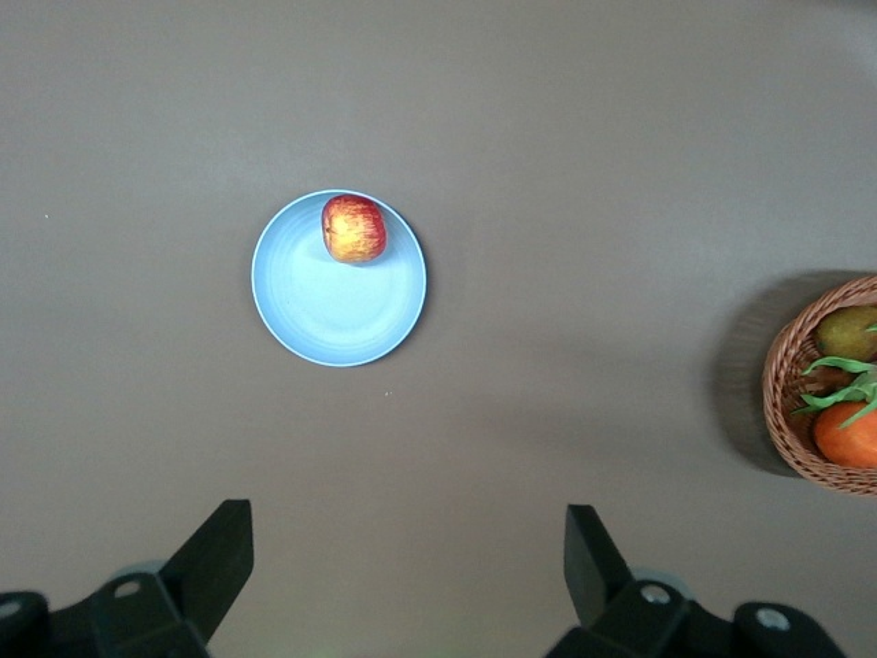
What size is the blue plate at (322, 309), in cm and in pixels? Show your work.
Actual span ≈ 19.8 cm
Edges: (339, 189), (339, 366)
Span in pixels = 366 - 189 = 177 px
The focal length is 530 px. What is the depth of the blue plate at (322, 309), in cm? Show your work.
Distance = focal length × actual span / span in pixels = 530 × 19.8 / 177 = 59.3 cm
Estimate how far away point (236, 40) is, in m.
0.591
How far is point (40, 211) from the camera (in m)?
0.626
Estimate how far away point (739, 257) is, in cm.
60.7
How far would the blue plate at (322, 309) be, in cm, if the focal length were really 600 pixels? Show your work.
Distance = focal length × actual span / span in pixels = 600 × 19.8 / 177 = 67.1 cm
